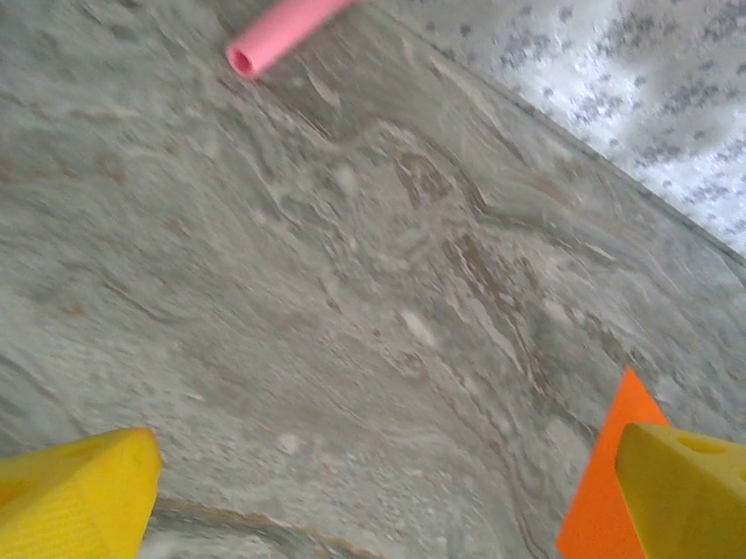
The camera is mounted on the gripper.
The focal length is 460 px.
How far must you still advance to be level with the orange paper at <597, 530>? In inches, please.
6.4 inches.
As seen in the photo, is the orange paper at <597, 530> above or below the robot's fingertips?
Below.
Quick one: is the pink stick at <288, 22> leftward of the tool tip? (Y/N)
Y.
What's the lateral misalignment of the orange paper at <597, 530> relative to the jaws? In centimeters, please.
16.3 centimeters to the right.
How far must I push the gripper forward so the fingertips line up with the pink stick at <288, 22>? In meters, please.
0.263 meters.
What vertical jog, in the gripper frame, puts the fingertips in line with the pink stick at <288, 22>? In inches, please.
3.8 inches up.
